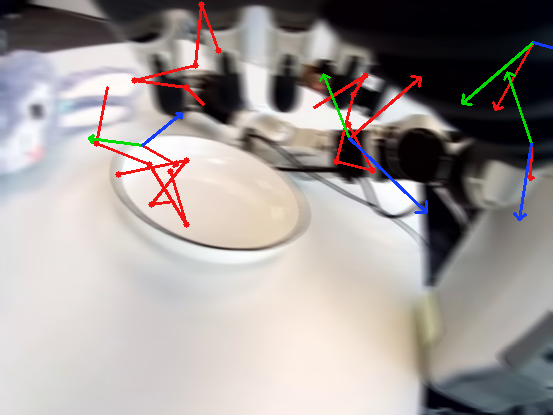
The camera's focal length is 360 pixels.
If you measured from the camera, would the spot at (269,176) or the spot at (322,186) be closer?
spot at (269,176)
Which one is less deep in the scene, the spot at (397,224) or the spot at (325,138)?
spot at (325,138)
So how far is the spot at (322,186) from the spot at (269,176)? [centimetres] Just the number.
12.4
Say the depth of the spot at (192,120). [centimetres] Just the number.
51.5
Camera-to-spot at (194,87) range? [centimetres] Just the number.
47.1
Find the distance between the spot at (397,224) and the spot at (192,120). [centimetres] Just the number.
34.2
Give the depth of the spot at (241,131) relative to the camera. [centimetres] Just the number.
46.5
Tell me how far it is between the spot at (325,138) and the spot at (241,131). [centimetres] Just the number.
11.0
